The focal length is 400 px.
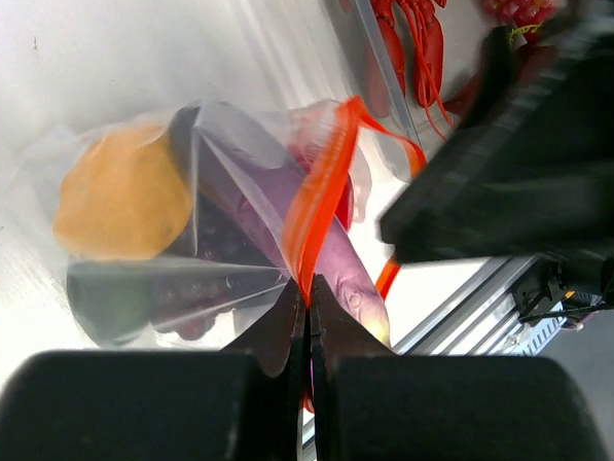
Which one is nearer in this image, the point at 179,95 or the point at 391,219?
the point at 391,219

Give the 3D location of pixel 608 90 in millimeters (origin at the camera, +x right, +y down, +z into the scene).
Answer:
(85, -39, 109)

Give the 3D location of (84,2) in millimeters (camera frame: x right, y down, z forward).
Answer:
(-160, -164, 289)

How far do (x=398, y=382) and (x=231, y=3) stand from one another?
14.36 inches

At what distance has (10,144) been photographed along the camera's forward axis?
28.1cm

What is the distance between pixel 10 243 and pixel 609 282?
60.0 cm

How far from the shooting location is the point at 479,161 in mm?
122

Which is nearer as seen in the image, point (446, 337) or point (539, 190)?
point (539, 190)

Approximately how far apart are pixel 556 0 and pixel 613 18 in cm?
36.7

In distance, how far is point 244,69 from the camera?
0.34 metres

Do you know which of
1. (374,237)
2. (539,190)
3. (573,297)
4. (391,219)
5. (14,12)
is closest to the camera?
(539,190)

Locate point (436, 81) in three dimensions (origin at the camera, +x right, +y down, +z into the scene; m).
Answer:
(0.131, -0.150, 0.400)

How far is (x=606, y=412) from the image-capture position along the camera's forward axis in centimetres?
62.2

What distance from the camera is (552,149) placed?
0.12 m

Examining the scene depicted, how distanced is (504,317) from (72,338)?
0.48 metres

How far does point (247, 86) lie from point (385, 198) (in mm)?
173

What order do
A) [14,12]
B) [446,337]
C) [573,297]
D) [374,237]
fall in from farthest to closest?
[573,297], [446,337], [374,237], [14,12]

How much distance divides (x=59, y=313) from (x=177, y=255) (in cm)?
10.3

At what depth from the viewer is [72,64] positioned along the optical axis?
11.43 inches

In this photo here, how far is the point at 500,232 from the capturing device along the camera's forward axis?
0.396 feet

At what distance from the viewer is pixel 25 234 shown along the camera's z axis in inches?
11.42

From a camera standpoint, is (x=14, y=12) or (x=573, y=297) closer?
(x=14, y=12)

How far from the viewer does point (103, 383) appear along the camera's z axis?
0.108 feet
